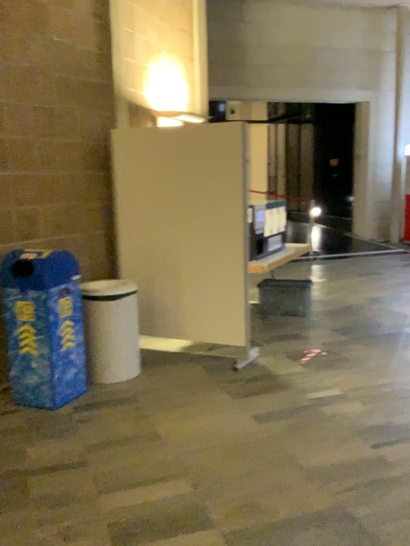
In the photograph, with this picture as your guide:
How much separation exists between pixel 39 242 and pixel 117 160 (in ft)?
3.17

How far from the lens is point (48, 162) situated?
4613mm

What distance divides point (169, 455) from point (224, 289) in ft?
5.86

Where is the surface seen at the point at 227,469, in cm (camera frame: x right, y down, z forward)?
(12, 104, 312)

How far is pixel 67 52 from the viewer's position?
470 centimetres

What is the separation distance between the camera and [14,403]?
4.03 m

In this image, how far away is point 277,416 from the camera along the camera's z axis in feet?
12.4

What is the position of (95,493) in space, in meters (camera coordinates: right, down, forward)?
(-0.54, 1.09, 2.91)

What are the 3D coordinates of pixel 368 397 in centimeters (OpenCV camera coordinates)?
(113, 86, 402)

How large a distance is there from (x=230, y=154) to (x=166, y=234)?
84 centimetres

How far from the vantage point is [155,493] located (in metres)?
2.89

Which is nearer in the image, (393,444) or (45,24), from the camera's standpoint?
(393,444)

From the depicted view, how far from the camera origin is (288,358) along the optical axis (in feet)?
16.1

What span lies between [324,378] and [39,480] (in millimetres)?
2250

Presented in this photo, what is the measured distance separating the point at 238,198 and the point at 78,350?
1710 mm

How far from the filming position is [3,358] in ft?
13.4

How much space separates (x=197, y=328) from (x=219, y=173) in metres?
1.27

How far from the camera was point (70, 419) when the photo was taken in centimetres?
385

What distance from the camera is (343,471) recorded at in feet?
9.96
